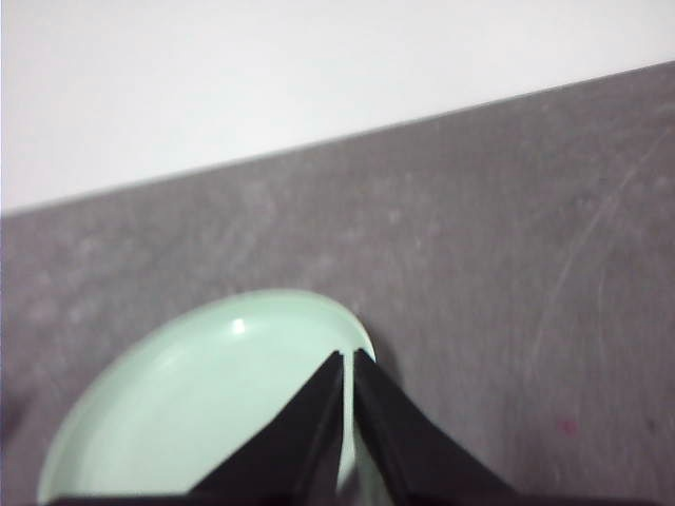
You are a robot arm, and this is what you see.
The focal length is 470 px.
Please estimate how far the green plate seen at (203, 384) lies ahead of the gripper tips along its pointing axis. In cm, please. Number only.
17.3
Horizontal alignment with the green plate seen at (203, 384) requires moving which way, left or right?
left
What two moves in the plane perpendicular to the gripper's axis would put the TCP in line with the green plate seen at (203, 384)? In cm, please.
left by 10.0, down by 13.5
